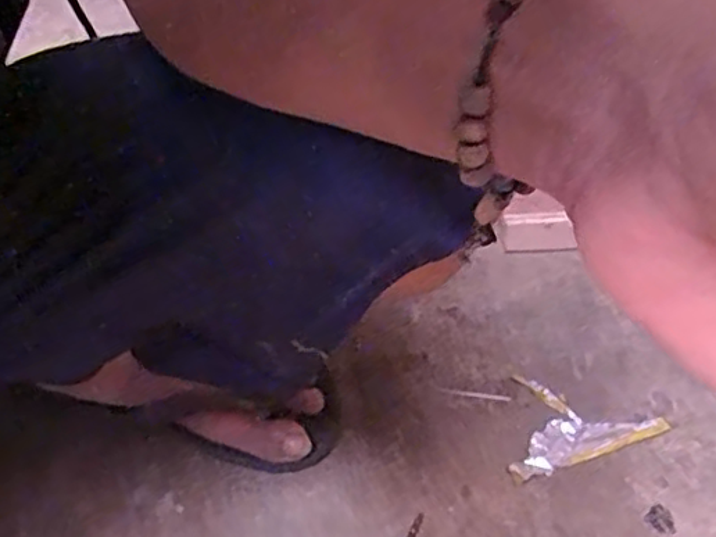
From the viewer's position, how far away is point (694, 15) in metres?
0.132

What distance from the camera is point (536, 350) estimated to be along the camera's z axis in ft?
2.230

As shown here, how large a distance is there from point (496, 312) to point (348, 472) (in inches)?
7.90

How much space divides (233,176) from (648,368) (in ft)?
1.588

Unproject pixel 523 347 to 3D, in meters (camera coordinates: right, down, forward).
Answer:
(0.149, 0.071, 0.682)

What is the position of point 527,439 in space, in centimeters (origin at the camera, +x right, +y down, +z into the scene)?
(14.2, 14.2, 63.2)

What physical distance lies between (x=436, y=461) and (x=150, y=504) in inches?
8.96

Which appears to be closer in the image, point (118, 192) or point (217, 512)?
point (118, 192)

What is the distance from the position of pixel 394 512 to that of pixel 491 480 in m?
0.083

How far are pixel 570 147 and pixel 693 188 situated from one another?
3.0cm

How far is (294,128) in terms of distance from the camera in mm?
307

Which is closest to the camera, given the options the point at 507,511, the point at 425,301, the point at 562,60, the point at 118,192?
the point at 562,60

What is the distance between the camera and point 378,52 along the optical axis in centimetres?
21.1

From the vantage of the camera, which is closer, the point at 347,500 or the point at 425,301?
the point at 347,500

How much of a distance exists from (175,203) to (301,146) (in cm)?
7.0

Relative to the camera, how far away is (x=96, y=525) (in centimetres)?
59.9

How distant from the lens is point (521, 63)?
0.168m

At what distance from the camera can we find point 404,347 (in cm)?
68.3

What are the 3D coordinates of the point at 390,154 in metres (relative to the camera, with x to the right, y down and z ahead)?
(0.012, -0.042, 0.285)

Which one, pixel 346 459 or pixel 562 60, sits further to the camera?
pixel 346 459

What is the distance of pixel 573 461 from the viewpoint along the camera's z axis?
62.0 centimetres

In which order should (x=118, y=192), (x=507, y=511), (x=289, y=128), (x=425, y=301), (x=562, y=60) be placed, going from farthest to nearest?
(x=425, y=301)
(x=507, y=511)
(x=118, y=192)
(x=289, y=128)
(x=562, y=60)

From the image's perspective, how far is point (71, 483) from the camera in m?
0.626
